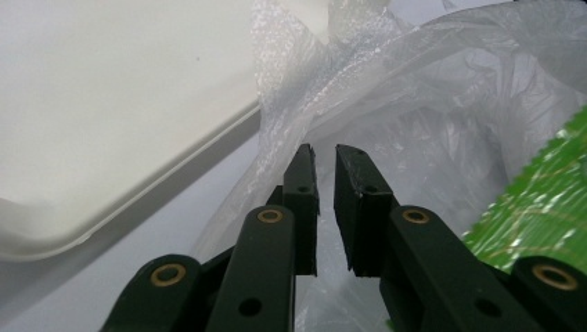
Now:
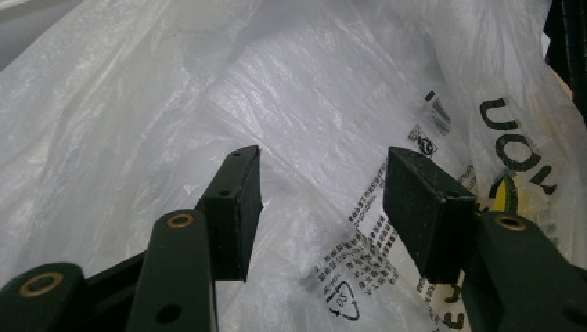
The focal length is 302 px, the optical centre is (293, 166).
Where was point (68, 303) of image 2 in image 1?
on the gripper
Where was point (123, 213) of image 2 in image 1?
out of view
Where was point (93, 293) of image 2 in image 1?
on the gripper
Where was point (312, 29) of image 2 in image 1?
[379, 149]
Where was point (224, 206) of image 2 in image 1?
on the gripper
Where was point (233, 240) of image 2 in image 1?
on the gripper
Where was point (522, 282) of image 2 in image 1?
on the gripper
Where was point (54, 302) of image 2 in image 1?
on the gripper
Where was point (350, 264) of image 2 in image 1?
out of view
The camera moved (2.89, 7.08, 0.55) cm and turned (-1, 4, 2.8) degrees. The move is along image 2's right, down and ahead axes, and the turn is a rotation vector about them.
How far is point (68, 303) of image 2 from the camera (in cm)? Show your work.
Same point in image 1: it moves with the camera, so can't triangulate
Depth ≈ 5.2 cm
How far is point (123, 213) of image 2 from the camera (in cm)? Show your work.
Same point in image 1: out of view, so can't triangulate
Depth ≈ 11.5 cm
